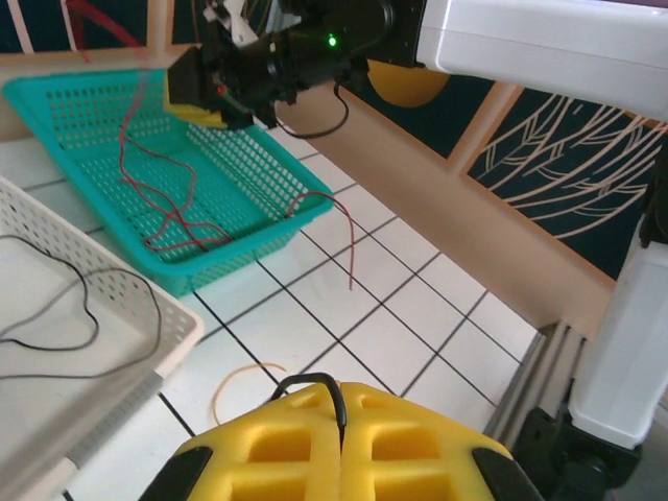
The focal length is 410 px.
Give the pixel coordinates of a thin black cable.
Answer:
(313, 380)

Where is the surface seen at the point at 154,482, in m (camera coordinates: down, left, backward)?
(0.032, 0.025, -0.057)

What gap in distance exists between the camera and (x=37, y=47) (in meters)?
0.521

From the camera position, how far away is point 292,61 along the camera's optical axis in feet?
1.151

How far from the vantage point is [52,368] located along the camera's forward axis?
38.2 cm

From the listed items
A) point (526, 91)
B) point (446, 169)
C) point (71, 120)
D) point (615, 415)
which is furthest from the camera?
point (446, 169)

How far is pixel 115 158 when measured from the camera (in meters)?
0.598

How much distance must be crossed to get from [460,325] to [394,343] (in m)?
0.129

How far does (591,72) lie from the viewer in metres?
0.252

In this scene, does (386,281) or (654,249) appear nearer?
(654,249)

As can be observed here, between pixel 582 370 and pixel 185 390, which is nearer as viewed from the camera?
pixel 582 370

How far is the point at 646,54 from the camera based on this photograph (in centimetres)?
23.5

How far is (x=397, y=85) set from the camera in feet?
2.363

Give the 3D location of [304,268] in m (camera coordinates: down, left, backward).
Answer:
(0.022, 0.039, -0.581)

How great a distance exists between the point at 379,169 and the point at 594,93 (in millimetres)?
562

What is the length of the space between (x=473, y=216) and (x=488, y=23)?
19.33 inches

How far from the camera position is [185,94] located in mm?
381

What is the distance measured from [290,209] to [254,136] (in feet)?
0.399
